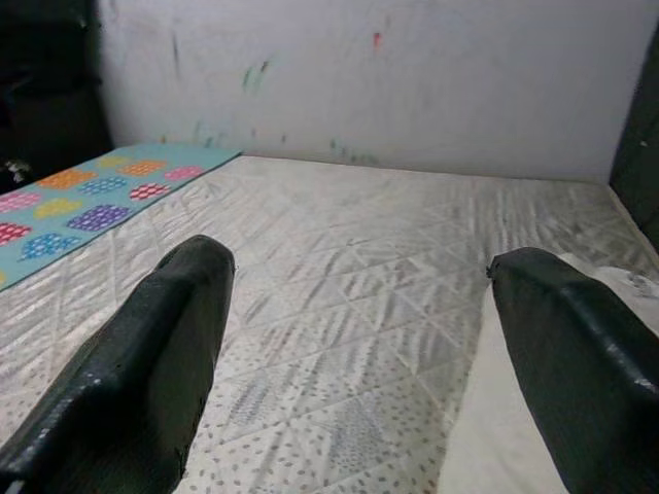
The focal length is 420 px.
Of the spot at pixel x=342, y=176 and the spot at pixel x=499, y=298, which has the smaller depth?

spot at pixel x=499, y=298

distance from camera to the spot at pixel x=274, y=215, in meters?

1.069

please estimate depth for the spot at pixel x=213, y=197
Use meters.

1.190

between the spot at pixel x=132, y=192 and the spot at pixel x=93, y=272 which is further from camera

spot at pixel x=132, y=192

Guess how far the spot at pixel x=620, y=180 is from the lens. Use meters.

1.060

